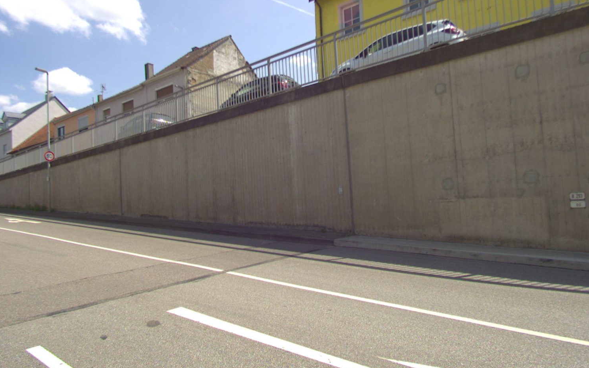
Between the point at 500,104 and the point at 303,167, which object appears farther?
the point at 303,167

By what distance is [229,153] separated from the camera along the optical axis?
1341 centimetres

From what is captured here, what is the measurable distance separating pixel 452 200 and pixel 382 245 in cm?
189

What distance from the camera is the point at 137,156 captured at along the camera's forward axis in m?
16.9

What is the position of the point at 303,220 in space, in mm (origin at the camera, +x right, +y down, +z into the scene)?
(251, 1031, 11545)

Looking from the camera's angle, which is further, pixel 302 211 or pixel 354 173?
pixel 302 211

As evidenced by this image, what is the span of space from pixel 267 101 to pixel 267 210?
3.30m

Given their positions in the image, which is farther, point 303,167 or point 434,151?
point 303,167

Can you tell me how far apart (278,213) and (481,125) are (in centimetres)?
593

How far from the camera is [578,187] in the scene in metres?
7.90

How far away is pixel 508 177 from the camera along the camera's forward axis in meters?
8.55

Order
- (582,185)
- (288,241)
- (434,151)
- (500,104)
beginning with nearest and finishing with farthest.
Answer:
(582,185) → (500,104) → (434,151) → (288,241)

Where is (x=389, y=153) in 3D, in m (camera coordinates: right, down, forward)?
(2.33, -0.74, 10.01)

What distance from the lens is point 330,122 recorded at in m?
11.0

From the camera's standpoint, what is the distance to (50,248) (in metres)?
9.37

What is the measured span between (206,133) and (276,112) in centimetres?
330

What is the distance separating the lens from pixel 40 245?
33.0ft

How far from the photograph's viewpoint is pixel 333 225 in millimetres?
10913

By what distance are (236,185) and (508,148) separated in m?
7.95

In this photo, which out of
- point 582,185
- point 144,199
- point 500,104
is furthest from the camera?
point 144,199

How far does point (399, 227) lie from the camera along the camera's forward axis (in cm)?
983

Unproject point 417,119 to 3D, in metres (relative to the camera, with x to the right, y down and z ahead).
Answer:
(2.90, -1.49, 9.62)

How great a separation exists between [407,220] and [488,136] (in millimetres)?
2514
